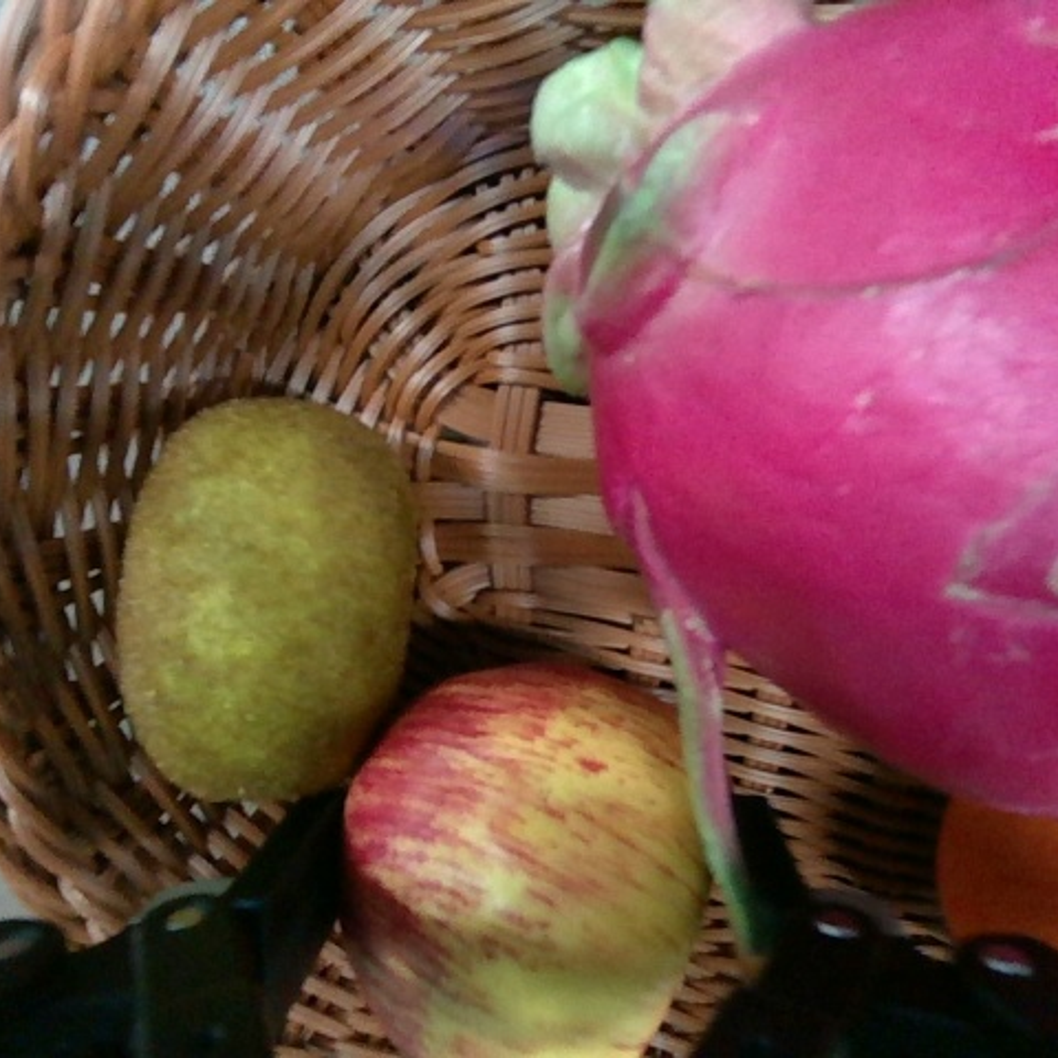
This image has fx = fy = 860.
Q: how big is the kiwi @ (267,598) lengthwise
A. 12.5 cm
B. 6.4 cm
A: B
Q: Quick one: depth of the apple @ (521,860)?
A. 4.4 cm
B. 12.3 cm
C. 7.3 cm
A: B
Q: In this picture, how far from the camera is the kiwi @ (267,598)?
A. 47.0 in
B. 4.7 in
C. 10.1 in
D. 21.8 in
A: B
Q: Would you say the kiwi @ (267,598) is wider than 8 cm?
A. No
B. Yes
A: A
